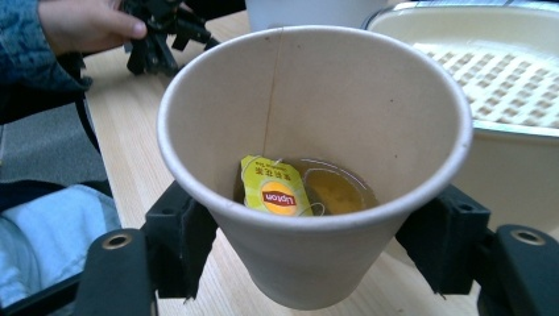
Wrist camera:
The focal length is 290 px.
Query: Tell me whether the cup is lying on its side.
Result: No, it's upright.
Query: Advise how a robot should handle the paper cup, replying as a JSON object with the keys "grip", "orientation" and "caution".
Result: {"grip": "gentle, on opposite sides", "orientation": "keep upright", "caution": "avoid crushing the cup or spilling the liquid"}
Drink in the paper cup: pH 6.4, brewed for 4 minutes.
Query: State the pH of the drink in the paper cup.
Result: The drink in the paper cup has a pH of 6.4.
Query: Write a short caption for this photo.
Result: Gripper around a paper cup of tea
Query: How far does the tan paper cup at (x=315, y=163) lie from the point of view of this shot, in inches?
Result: 5.4 inches
